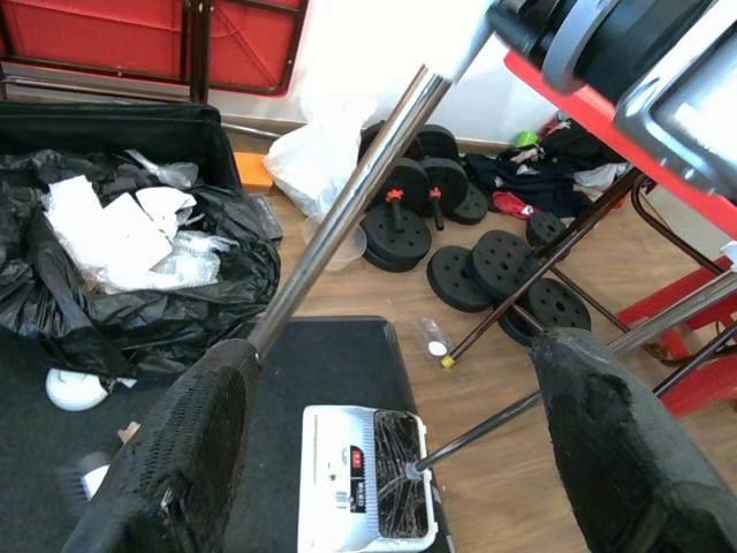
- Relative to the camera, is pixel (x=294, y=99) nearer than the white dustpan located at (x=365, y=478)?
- Nope
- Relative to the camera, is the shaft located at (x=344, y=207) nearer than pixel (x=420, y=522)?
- Yep
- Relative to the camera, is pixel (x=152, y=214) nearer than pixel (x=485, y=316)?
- Yep
